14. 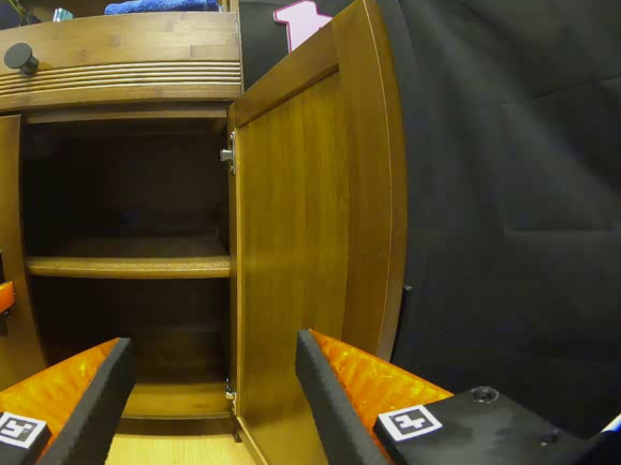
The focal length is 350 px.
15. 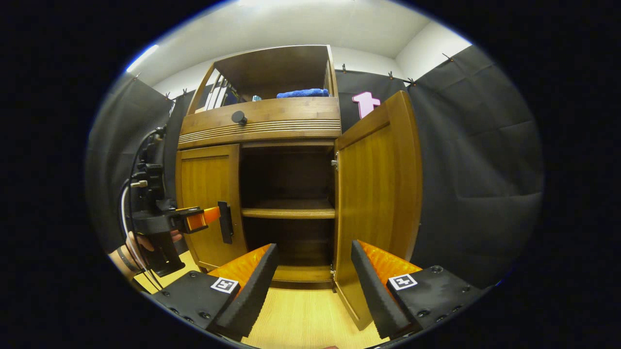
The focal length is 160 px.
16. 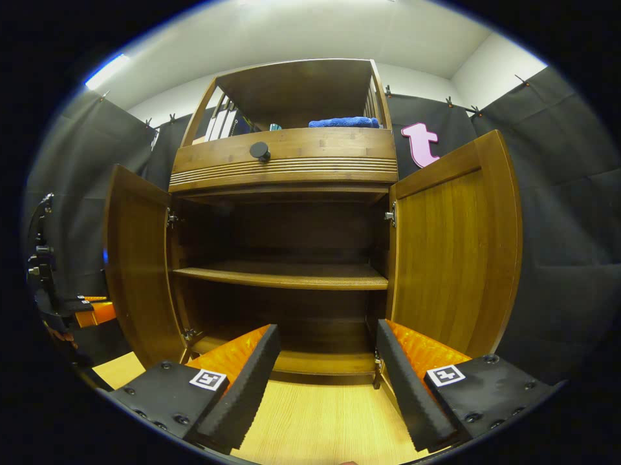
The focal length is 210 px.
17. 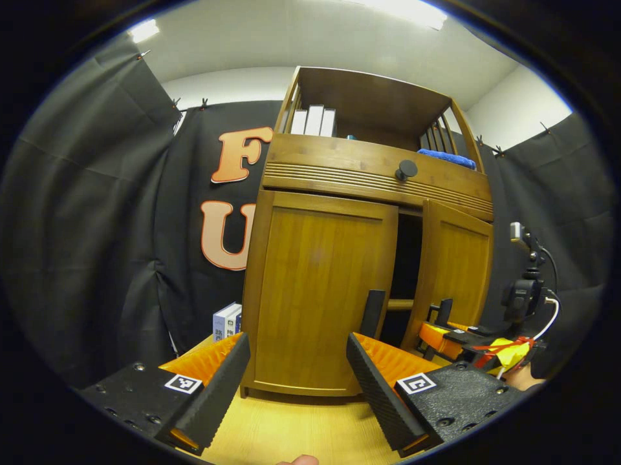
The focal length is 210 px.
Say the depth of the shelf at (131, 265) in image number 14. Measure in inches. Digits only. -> 16.4
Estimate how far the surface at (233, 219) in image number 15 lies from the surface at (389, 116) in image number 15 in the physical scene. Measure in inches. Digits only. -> 19.2
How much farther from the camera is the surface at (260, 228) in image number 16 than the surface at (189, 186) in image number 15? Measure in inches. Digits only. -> 16.8
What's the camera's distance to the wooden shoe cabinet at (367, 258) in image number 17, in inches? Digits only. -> 14.2
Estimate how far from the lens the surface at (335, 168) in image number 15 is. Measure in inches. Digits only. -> 17.3
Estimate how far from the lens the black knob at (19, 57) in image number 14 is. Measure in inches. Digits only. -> 9.8
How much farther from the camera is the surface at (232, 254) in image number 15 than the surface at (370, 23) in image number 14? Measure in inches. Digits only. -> 11.1
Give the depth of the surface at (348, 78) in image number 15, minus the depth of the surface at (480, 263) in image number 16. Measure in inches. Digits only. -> 28.1
